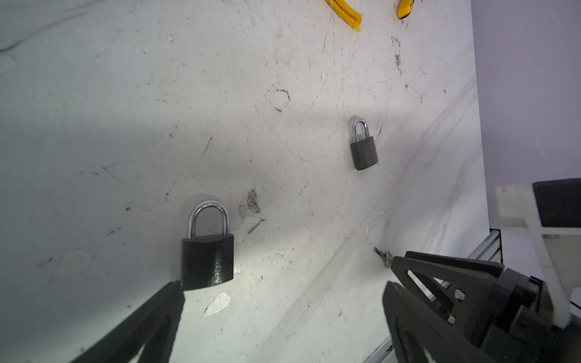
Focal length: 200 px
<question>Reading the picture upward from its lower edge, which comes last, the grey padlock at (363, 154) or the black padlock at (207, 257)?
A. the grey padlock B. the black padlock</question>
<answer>A</answer>
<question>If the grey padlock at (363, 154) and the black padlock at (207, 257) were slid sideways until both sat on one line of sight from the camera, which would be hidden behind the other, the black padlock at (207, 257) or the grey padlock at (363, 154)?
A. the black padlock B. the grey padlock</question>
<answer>B</answer>
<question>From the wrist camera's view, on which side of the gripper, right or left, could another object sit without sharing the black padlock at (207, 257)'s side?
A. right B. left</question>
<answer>A</answer>
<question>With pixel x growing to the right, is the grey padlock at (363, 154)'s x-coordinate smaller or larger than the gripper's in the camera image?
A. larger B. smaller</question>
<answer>A</answer>
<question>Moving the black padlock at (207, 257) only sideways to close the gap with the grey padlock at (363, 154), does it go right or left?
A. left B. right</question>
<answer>B</answer>
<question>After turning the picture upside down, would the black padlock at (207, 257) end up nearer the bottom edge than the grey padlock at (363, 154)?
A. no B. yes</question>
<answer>A</answer>
